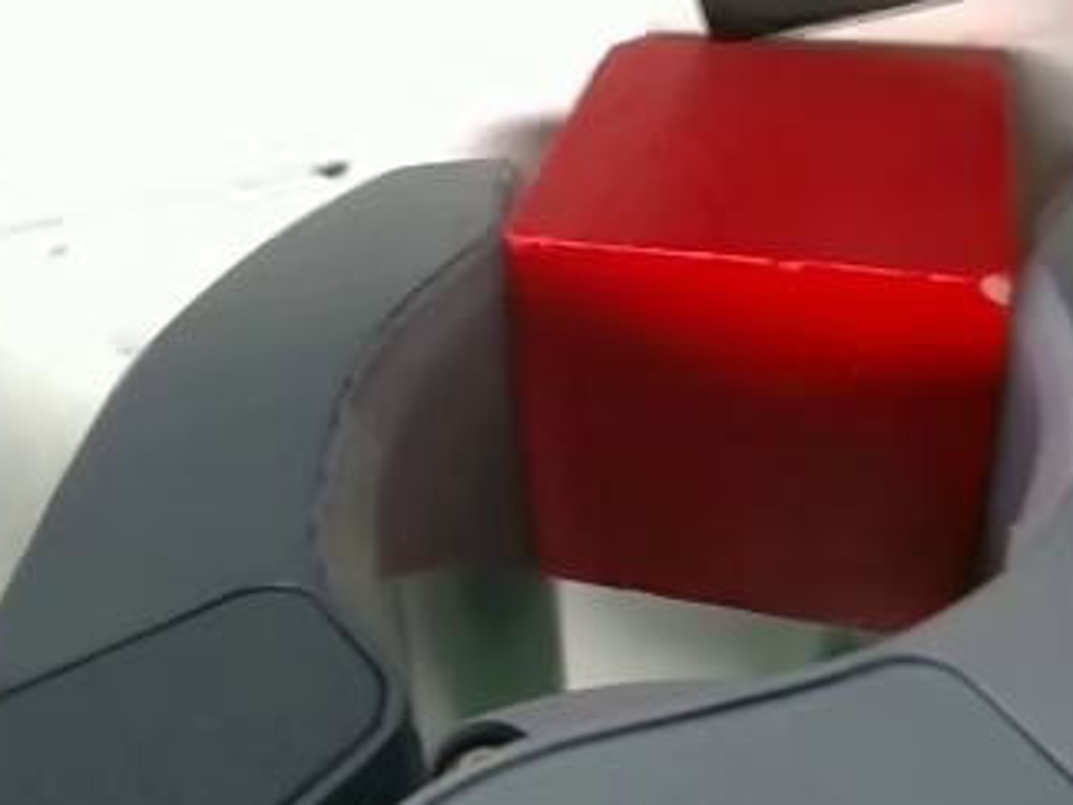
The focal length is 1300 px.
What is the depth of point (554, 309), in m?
0.11
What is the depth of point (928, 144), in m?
0.12
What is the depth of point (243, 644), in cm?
7.4
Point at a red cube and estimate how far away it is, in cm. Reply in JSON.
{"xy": [766, 326], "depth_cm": 10.7}
